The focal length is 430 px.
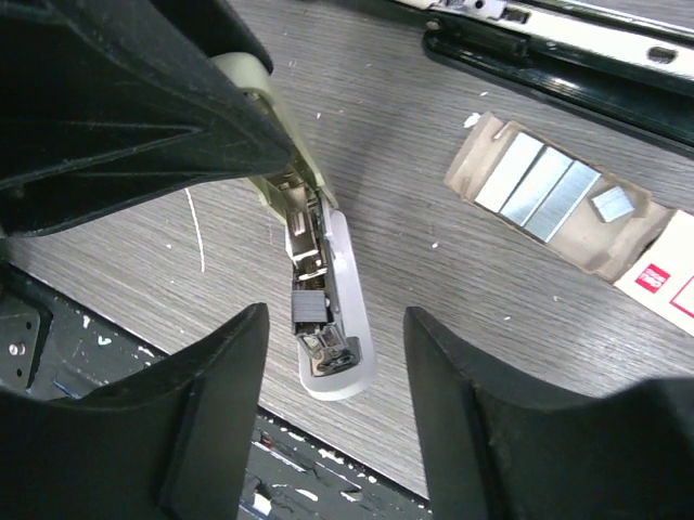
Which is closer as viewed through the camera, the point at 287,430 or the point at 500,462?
the point at 500,462

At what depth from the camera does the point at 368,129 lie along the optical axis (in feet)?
0.733

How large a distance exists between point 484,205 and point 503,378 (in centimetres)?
13.0

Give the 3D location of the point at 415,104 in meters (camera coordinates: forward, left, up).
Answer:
(0.214, -0.038, 0.081)

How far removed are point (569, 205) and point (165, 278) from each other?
237 millimetres

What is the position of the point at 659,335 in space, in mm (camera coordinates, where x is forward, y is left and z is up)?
(183, -139, -31)

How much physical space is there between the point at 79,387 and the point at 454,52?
33.0cm

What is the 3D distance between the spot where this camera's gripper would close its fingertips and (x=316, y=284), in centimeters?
1.9

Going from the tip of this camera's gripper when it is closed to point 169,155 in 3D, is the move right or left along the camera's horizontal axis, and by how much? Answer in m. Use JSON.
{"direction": "left", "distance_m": 0.044}

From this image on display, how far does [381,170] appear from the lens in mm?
222

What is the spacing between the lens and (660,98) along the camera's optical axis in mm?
170

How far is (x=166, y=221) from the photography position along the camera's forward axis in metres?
0.274

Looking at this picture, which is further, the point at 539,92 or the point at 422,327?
the point at 539,92

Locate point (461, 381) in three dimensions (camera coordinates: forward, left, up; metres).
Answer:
(0.085, -0.024, -0.023)

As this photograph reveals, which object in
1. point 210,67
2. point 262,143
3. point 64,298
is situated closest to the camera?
point 210,67

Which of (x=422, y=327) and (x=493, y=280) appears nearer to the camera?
(x=422, y=327)

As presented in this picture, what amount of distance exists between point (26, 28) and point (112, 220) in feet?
0.814

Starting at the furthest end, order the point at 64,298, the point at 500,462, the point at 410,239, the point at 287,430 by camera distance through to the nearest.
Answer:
the point at 64,298 → the point at 287,430 → the point at 410,239 → the point at 500,462

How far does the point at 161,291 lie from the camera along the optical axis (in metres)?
0.280

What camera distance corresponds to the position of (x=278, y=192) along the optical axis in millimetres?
190

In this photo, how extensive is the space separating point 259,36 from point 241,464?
0.738ft

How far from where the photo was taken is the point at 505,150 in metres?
0.195

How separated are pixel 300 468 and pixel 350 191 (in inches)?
6.45

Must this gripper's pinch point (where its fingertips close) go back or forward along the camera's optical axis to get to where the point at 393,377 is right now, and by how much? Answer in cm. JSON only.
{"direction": "forward", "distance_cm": 7.8}

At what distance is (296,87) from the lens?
236 mm

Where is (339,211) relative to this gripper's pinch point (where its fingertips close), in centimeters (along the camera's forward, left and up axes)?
(6.0, -0.2, 4.4)

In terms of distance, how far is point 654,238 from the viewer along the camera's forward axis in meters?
0.171
